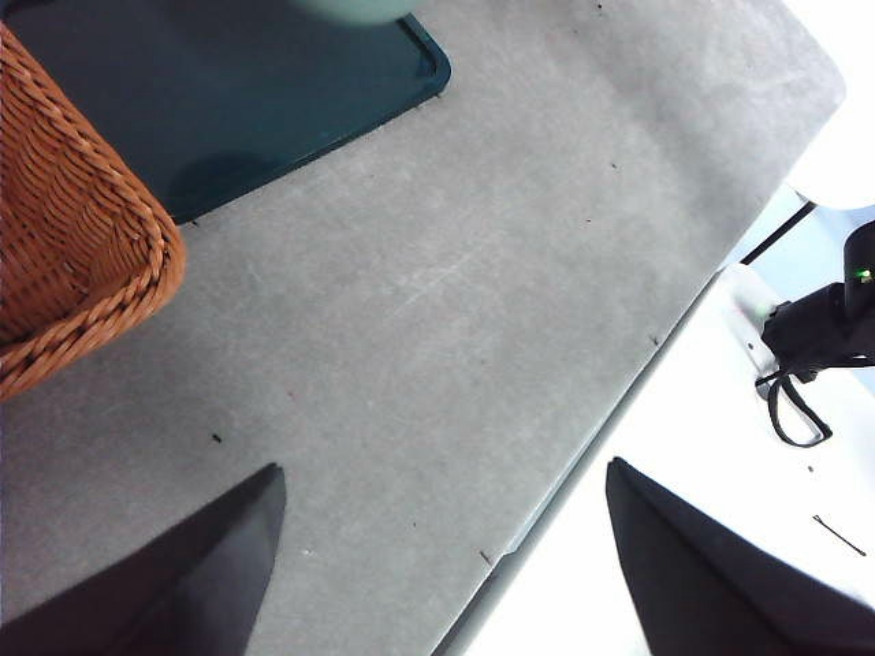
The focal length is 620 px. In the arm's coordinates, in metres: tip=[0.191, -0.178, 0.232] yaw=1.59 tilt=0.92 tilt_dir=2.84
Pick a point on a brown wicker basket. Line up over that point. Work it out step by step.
Brown wicker basket: at (92, 252)
Where the gripper would land: (283, 590)
Error right in the image ≈ -0.110 m
Error up in the image ≈ 0.138 m
Image right, in the arm's axes = (cos(yaw), sin(yaw)) = (cos(1.59), sin(1.59)) = (-0.019, 1.000)
Image up, in the arm's axes = (-sin(yaw), cos(yaw)) = (-1.000, -0.019)
Move = error right * image right + error up * image up = -0.110 * (-0.019, 1.000) + 0.138 * (-1.000, -0.019) = (-0.136, -0.113) m
New position = tip + move = (0.191, -0.178) + (-0.136, -0.113) = (0.055, -0.291) m
Length of the move = sqrt((-0.136)^2 + (-0.113)^2) = 0.177 m
Lined up before the move (within 0.02 m)? 0.177 >= 0.02, so no
